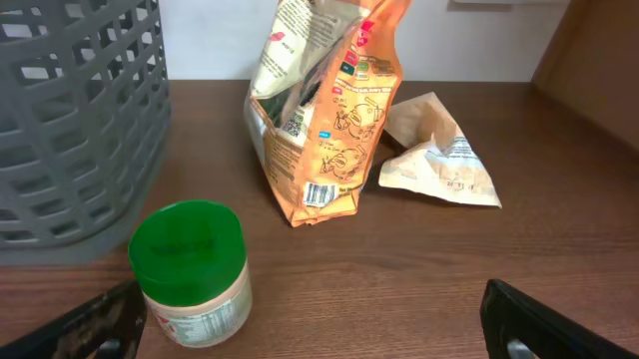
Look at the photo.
- Sideways move to line up with the white pouch, please.
- 4.9 inches to the right, more or less.
- wrist view, how much up or down to line the jaws with the orange snack bag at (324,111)?
- Should be 0.5 inches up.
- Determine the axial distance between the fingertips and the white pouch.
- 9.3 inches from the fingertips.
- In the direction the gripper is pointing, how far off is the orange snack bag?
- 7.5 inches in the pointing direction.
- Find the left/right offset of the orange snack bag relative to the tips of the gripper.
- My estimate is 0.2 inches to the right.
